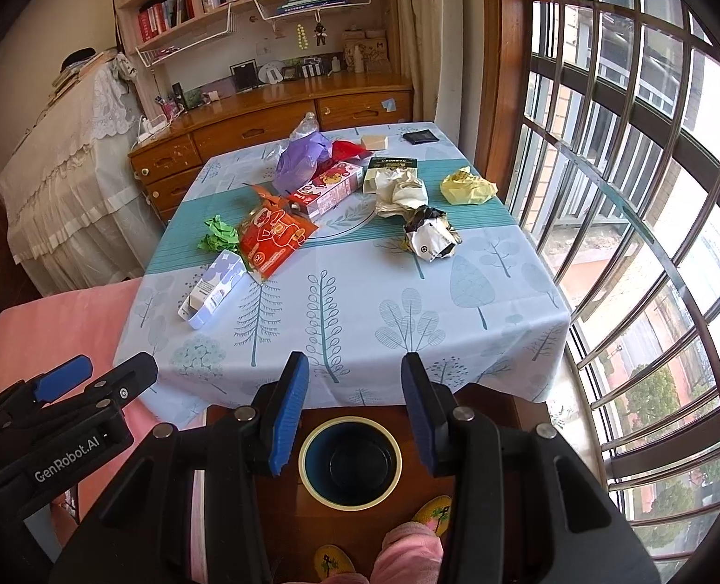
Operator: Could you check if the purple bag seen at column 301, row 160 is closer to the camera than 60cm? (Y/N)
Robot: Y
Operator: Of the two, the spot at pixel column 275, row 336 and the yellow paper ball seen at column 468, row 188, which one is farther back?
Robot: My answer is the yellow paper ball seen at column 468, row 188.
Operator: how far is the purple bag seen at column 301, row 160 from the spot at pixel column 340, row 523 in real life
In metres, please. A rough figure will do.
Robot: roughly 0.96m
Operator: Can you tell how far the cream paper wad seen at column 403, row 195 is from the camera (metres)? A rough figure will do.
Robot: About 0.40m from the camera.
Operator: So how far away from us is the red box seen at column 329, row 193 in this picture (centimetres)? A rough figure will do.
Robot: Approximately 45cm.
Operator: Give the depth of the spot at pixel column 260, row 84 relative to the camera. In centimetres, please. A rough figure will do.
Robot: Close to 107cm.
